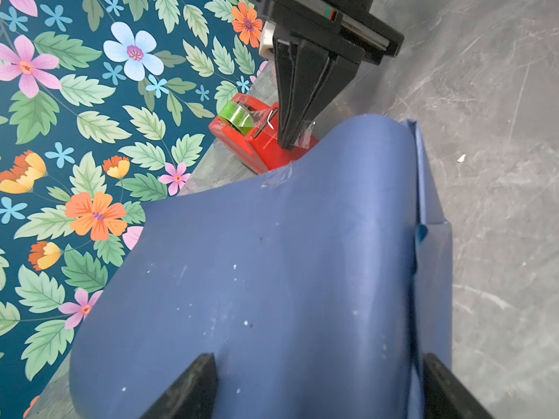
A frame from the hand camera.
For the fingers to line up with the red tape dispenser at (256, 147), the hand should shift 2.1 inches to the left.
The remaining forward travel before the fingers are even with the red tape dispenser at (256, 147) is 7.1 inches.
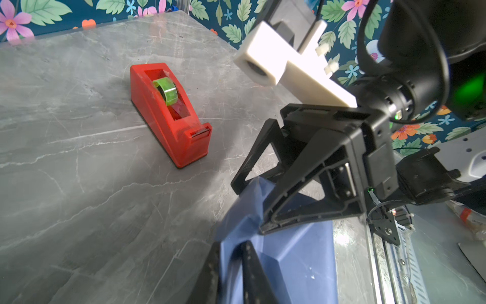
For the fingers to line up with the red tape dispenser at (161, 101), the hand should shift 4.0 inches to the left.
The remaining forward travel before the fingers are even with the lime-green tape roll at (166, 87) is 7.9 inches.
